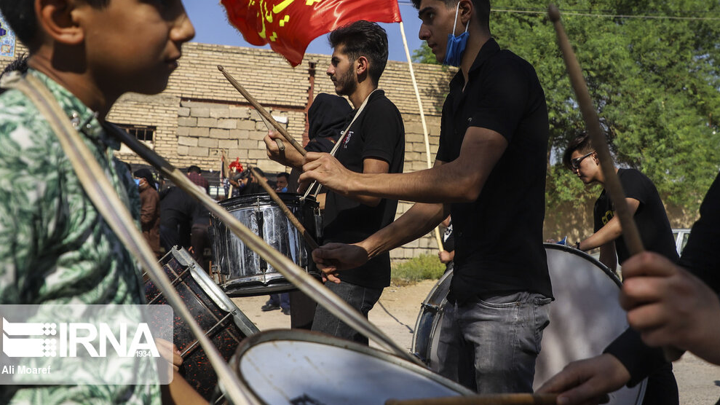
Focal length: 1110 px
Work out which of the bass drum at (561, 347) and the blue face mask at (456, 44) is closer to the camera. The blue face mask.
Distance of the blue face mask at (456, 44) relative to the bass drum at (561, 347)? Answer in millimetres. About 963 millimetres.
